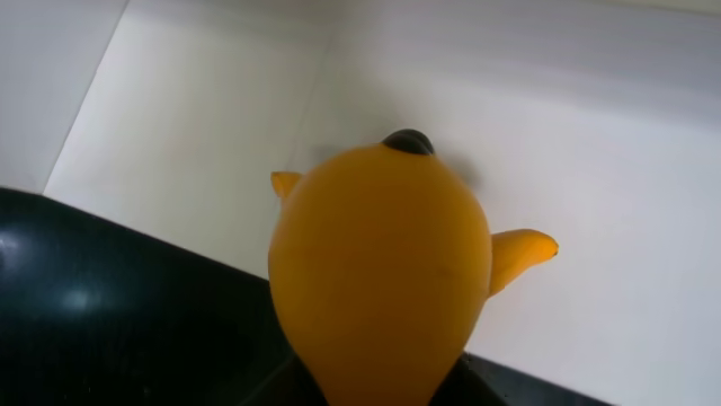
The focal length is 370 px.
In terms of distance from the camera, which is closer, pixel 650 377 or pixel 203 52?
pixel 650 377

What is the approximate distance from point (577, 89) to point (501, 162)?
0.06 meters

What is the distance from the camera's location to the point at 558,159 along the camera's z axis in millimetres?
182

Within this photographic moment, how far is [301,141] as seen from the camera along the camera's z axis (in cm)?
21.3

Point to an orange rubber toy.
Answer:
[377,283]

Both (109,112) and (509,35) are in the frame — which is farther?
(109,112)

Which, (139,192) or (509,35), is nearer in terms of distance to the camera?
(509,35)

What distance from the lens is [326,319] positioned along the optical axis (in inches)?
2.66

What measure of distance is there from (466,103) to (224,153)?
14.4 centimetres

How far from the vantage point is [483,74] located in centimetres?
19.8

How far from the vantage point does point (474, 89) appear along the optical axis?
0.20m

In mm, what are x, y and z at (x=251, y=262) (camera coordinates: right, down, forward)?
(-56, 32, 204)

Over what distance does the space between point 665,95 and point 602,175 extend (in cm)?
5.1

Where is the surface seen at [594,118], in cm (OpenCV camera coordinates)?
(12.2, -4.3, 18.3)

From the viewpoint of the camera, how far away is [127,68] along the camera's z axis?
0.823 ft

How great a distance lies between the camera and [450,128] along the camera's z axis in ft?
0.64

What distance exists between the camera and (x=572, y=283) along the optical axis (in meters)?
0.17

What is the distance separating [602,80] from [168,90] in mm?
255
